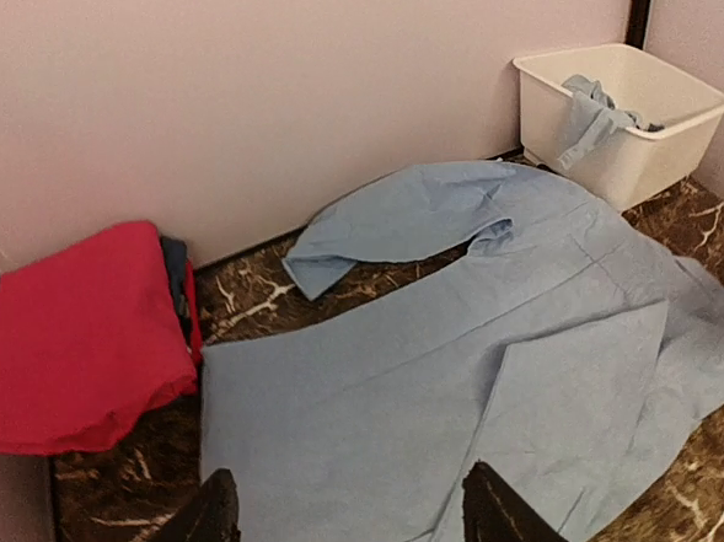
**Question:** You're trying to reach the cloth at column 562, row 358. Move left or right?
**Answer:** right

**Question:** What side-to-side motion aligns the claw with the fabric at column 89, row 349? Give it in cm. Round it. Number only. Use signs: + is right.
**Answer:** -26

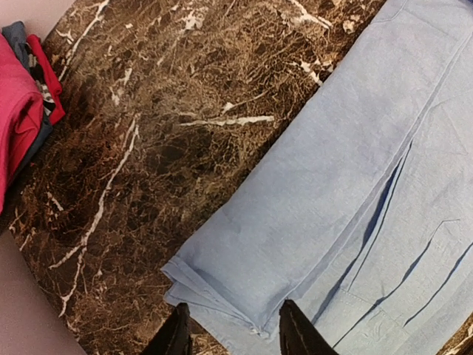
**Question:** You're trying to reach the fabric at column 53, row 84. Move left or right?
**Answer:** left

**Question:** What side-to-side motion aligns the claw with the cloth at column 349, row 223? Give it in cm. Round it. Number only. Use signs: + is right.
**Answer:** 9

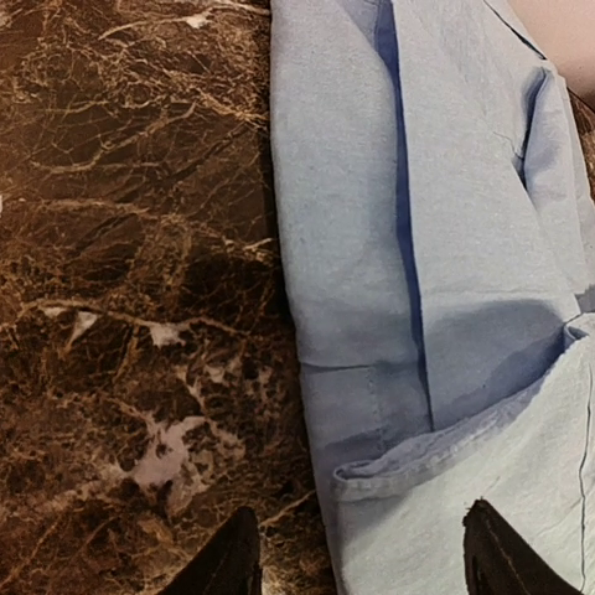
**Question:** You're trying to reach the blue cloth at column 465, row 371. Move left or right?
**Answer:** right

